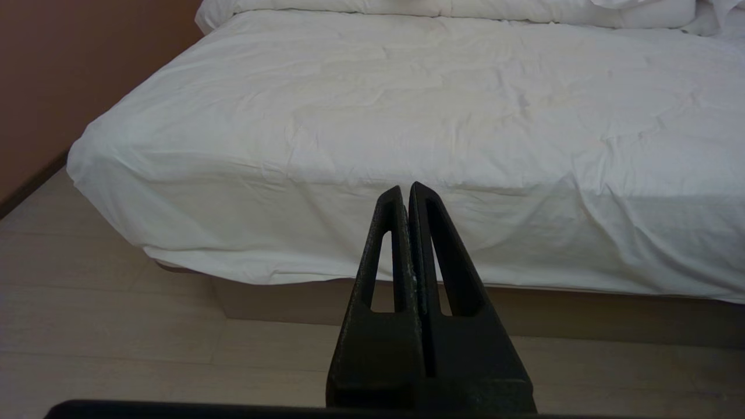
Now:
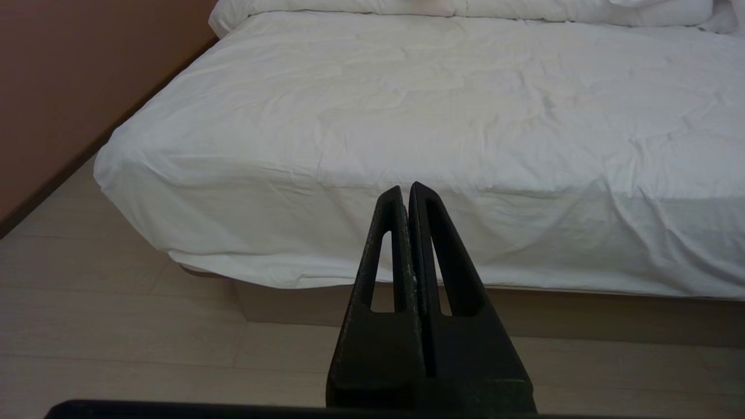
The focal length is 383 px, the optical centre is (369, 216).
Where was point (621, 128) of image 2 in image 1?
[594, 127]
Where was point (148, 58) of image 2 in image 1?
[137, 56]
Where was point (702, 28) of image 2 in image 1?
[684, 30]
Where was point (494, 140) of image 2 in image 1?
[465, 137]
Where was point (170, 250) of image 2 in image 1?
[145, 246]
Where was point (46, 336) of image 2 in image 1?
[24, 332]
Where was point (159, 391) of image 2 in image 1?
[136, 387]
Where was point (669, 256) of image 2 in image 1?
[638, 254]
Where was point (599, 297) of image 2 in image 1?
[576, 296]
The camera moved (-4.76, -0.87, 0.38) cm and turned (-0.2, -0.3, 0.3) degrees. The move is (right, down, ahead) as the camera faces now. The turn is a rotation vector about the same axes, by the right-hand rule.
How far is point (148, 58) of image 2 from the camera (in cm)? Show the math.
In image 1: (137, 56)
Lens distortion: small
Without the rotation = (137, 56) rotated by (0.2, 0.3, -0.3) degrees = (139, 56)
Shift in x = 139 − 148 = -9 px, too small to triangulate
Depth by eye ≈ 192.6 cm
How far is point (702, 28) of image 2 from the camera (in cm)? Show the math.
In image 1: (684, 30)
Lens distortion: small
Without the rotation = (684, 30) rotated by (0.2, 0.3, -0.3) degrees = (687, 26)
Shift in x = 687 − 702 = -15 px
Pixels from centre = 687 − 369 = 318 px
Depth = (focal length × move right − pixels from centre × move ahead) / shift = (383 × (-4.76) − 318 × 0.38) / (-15) = (-1823.08 − 120.84) / (-15) = -1943.92 / (-15) = 129.6 cm
